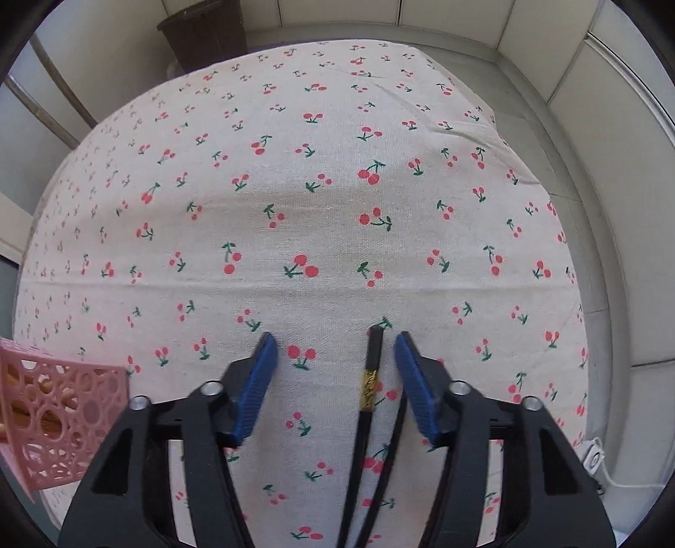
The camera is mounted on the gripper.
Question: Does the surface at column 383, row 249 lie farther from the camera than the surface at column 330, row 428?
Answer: yes

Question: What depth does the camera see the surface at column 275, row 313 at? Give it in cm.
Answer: 12.6cm

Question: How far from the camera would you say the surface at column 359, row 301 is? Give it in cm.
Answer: 12.7cm

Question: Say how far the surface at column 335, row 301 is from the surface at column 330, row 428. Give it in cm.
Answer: 6.3cm

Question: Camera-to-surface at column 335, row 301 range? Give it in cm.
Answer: 12.7cm

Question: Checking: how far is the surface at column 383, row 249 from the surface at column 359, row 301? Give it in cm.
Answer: 3.0cm

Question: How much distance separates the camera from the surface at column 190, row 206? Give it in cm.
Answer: 13.9cm

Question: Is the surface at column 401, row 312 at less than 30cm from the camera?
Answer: yes

